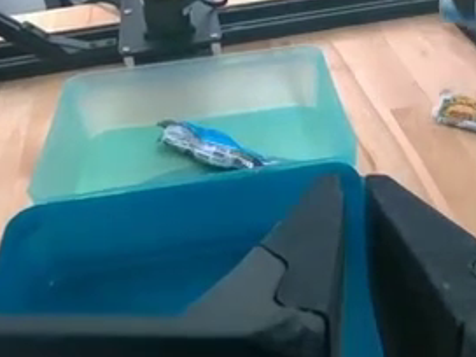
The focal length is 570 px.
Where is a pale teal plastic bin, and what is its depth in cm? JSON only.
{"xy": [258, 95], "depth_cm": 60.8}
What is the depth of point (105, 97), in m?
0.578
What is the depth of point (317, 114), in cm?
59.2
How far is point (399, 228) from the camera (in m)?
0.081
